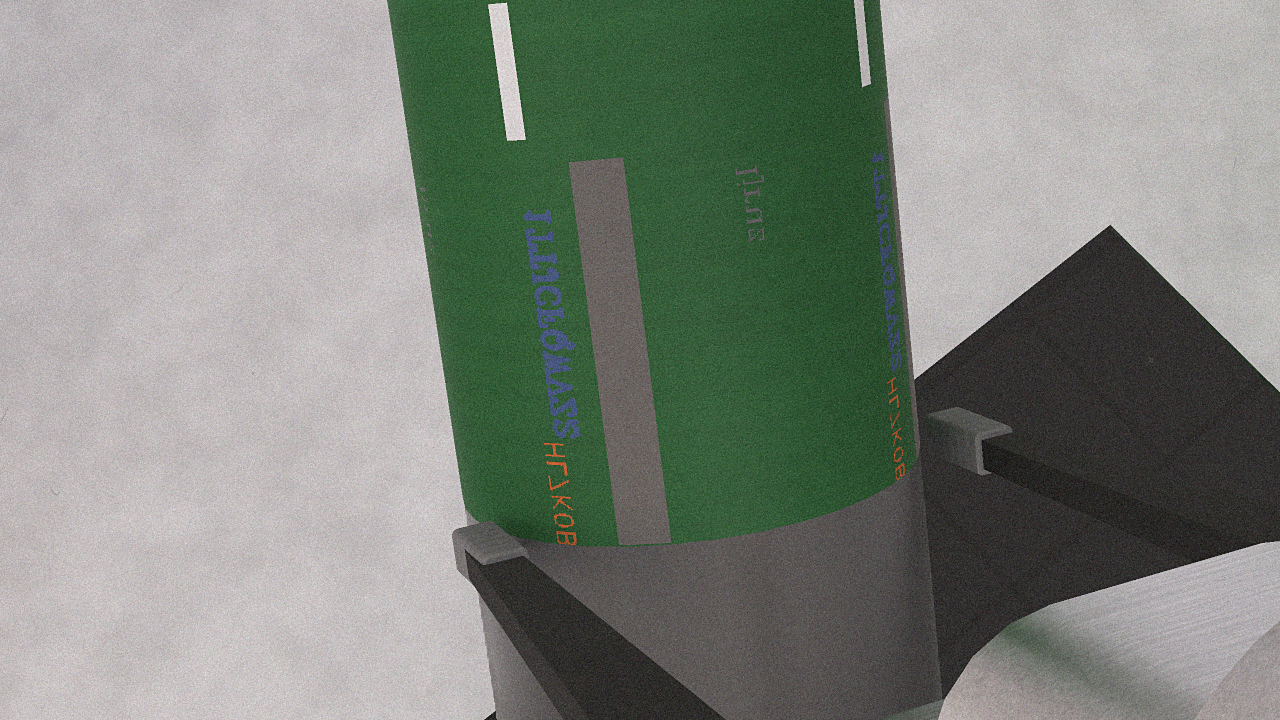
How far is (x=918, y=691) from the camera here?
0.354 meters

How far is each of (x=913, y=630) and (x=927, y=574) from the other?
0.013m

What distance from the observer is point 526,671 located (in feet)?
1.141

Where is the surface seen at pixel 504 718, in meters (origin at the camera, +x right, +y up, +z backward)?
(-0.026, -0.068, -0.362)

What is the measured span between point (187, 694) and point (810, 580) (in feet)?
3.172

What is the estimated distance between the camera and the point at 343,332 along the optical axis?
1.322 meters

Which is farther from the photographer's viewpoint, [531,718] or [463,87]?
[531,718]

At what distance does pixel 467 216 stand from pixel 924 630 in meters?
0.116

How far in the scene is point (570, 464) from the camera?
0.326m

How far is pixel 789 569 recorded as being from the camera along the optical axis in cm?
32.9

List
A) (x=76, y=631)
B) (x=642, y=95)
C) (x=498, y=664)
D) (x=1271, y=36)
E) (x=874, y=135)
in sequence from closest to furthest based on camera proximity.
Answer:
1. (x=642, y=95)
2. (x=874, y=135)
3. (x=498, y=664)
4. (x=76, y=631)
5. (x=1271, y=36)

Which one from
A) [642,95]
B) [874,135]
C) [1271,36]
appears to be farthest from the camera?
[1271,36]

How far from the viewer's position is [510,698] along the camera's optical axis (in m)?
0.356

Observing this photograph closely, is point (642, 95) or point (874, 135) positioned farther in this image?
point (874, 135)

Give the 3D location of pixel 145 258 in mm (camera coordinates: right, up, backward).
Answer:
(-349, 72, -1344)

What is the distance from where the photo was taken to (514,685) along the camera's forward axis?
353 mm

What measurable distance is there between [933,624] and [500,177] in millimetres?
122

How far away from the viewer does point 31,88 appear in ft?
4.582

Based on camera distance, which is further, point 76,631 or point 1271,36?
point 1271,36

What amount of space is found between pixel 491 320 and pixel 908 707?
0.106 metres

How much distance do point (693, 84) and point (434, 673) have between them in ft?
3.170

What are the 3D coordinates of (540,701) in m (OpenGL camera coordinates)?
(-0.018, -0.062, -0.347)

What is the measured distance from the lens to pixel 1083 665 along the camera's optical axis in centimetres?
20.9
